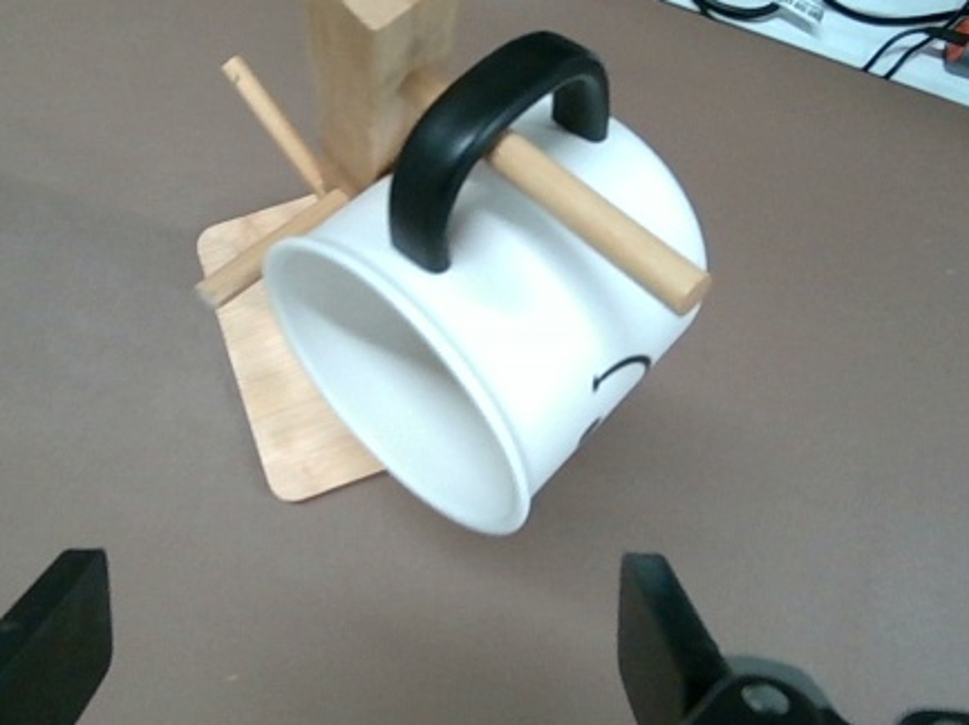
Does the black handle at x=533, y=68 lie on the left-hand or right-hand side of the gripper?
right

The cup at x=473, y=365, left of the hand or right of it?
right

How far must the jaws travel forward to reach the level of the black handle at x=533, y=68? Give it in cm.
2.8

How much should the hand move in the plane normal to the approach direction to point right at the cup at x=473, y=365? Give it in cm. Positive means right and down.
2.2, -4.0

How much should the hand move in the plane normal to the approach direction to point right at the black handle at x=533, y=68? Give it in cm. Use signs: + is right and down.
3.4, -10.3

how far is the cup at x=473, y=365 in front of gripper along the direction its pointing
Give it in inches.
1.1

